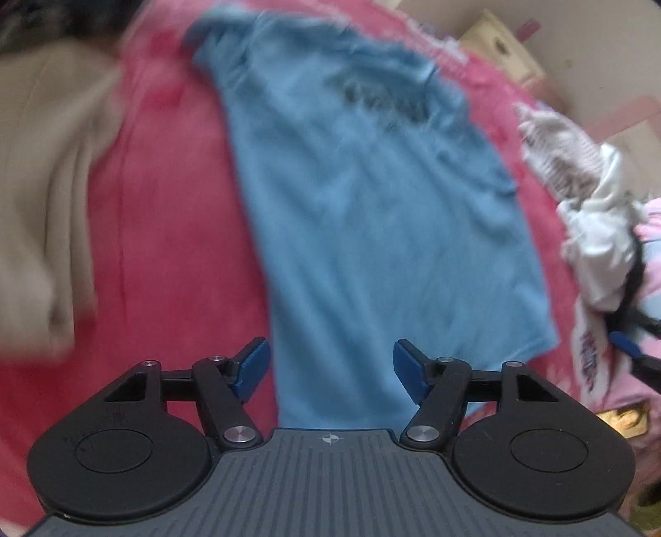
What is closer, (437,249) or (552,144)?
(437,249)

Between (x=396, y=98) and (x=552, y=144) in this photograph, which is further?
(x=552, y=144)

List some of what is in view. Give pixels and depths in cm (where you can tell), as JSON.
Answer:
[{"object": "pink bedspread", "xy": [165, 231], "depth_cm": 19.7}, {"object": "beige garment", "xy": [46, 174]}, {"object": "blue T-shirt", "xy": [372, 198], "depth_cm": 28.7}]

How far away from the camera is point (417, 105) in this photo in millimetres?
381

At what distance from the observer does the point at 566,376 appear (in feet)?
1.214

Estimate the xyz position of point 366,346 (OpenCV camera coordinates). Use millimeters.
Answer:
(26, 58, 237)

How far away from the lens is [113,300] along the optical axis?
0.167 meters

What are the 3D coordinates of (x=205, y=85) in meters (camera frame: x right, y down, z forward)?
(-0.127, -0.186, 0.250)

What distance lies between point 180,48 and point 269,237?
257 mm

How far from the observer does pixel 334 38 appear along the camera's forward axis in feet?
1.142

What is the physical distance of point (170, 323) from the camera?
18.1 centimetres

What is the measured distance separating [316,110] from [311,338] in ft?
0.760

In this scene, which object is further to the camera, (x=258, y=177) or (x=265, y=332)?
(x=258, y=177)

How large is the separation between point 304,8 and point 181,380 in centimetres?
53.4

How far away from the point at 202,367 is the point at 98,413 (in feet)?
0.126

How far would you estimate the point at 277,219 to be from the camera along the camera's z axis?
0.239 m

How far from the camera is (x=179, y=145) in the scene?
22.1cm

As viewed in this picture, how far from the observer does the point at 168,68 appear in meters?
0.237
